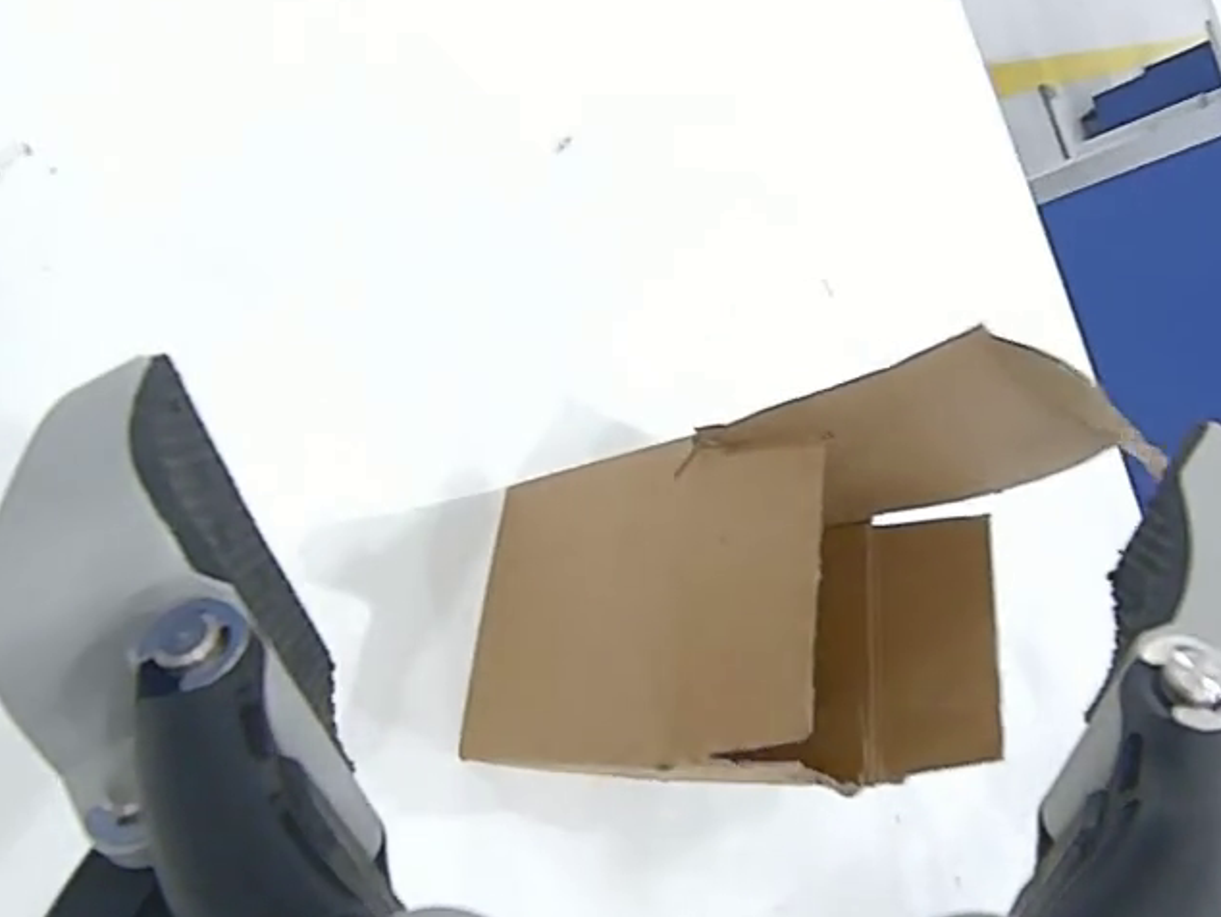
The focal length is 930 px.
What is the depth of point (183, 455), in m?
0.092
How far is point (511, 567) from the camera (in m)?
0.268
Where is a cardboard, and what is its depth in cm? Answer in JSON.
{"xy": [705, 607], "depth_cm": 22.3}
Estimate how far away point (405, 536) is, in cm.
25.5
